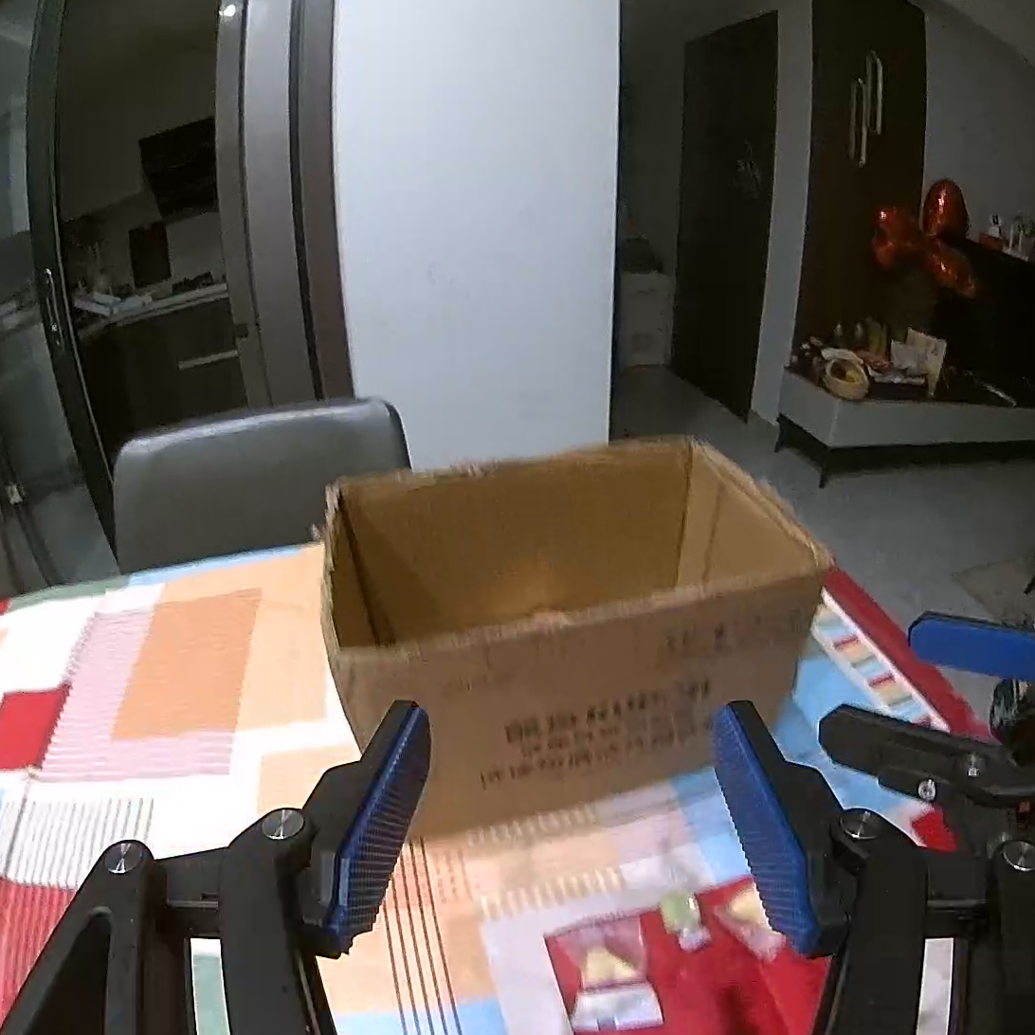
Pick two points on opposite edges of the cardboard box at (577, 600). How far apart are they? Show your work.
Actual size ≈ 20.1 cm
Edges: (558, 456), (603, 796)
Size in the image = √((603 − 558)² + (796 − 456)²) = 343 px
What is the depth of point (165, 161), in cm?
208.5
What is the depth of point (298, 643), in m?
0.424
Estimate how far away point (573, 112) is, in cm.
95.2
